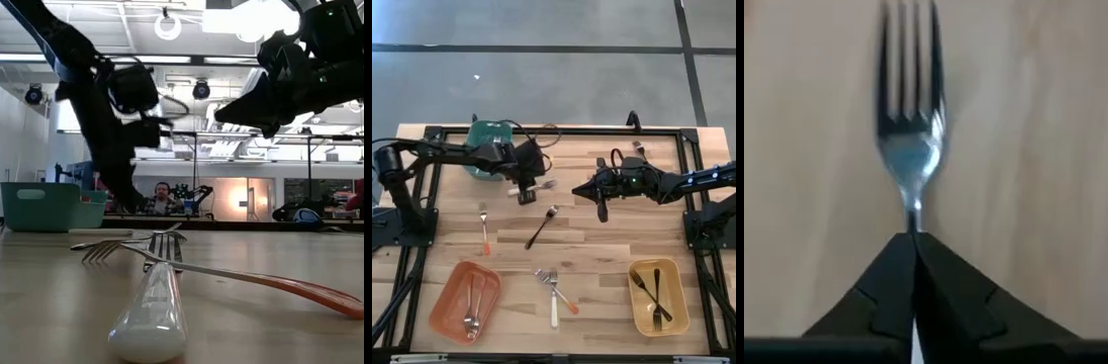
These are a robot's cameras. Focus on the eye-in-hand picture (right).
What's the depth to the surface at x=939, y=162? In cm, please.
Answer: Approximately 14.1 centimeters
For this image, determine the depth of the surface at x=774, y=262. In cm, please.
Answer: Approximately 13.5 centimeters
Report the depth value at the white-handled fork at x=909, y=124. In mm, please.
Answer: Approximately 138 millimeters
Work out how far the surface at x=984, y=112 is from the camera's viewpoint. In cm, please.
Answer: Approximately 14.3 centimeters
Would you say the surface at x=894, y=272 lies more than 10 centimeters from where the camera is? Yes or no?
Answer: No
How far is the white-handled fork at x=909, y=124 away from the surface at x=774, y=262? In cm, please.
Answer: Approximately 6.3 centimeters
